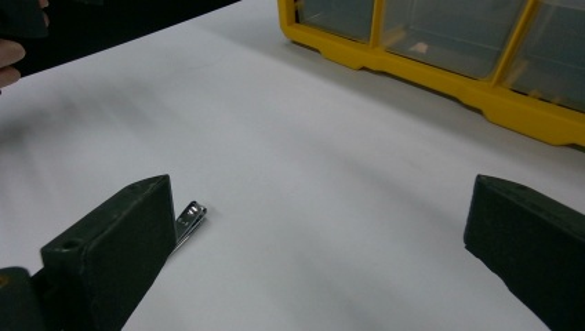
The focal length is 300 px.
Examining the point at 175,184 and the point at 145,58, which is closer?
the point at 175,184

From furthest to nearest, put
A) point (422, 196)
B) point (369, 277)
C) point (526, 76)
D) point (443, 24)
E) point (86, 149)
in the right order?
point (86, 149)
point (443, 24)
point (526, 76)
point (422, 196)
point (369, 277)

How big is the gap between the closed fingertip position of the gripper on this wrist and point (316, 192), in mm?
104

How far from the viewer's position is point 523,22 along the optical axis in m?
0.21

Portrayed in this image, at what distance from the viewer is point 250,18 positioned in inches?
18.63

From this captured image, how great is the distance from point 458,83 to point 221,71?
0.25 metres

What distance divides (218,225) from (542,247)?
0.17 m

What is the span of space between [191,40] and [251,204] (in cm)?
32.5

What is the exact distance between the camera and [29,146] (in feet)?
0.94

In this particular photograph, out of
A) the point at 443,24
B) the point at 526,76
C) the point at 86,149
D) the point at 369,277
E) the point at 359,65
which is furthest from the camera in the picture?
the point at 359,65

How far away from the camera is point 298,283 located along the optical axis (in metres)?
0.17

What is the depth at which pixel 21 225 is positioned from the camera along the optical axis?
0.22m

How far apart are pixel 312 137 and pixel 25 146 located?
0.28m

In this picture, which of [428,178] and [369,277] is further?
[428,178]

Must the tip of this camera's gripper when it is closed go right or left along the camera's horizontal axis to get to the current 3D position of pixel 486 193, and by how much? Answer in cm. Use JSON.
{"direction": "right", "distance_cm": 3.9}

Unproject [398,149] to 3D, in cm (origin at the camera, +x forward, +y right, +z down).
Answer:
(23.8, 8.4, -1.2)

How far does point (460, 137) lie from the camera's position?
0.24 metres

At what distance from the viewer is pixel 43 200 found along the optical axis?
23.4 cm

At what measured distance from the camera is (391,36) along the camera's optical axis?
0.29 m

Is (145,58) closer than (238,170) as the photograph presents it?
No

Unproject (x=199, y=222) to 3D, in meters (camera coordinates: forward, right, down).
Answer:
(0.201, -0.062, 0.039)

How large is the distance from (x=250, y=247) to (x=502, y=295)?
141 mm

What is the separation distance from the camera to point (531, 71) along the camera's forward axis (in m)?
0.22

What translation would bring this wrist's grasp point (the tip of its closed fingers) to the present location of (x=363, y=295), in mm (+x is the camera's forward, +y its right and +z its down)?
(49, 30, 64)

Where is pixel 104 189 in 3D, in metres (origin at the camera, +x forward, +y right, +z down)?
(0.236, -0.149, 0.019)

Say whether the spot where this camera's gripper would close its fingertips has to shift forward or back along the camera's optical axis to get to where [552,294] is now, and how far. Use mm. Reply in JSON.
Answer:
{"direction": "back", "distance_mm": 51}

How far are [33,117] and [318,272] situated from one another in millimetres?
350
